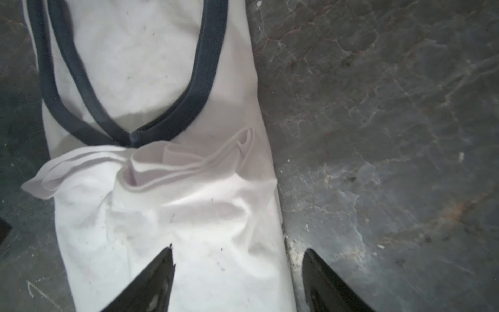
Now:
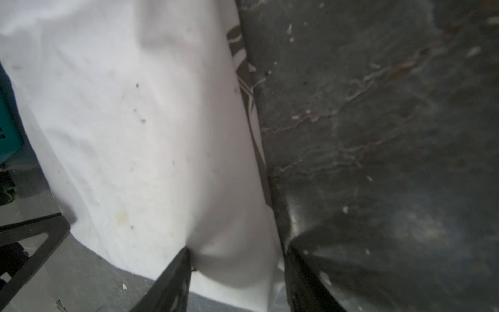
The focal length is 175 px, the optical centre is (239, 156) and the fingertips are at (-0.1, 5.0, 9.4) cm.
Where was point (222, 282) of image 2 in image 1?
out of view
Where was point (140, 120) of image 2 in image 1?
[221, 269]
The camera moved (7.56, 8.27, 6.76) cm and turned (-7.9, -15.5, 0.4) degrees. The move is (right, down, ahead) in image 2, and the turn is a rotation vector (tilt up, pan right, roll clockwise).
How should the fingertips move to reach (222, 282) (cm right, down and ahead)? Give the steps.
Match in image 1: out of view, so can't triangulate
Depth ≈ 9.0 cm
Right of the camera ≈ -0.9 cm
Down from the camera ≈ 6.1 cm
Offset = (right, down, depth) − fingertips = (-0.9, 6.1, 9.0) − (-0.1, 5.0, 9.4) = (-0.8, 1.1, -0.4) cm
Between the fingers? yes
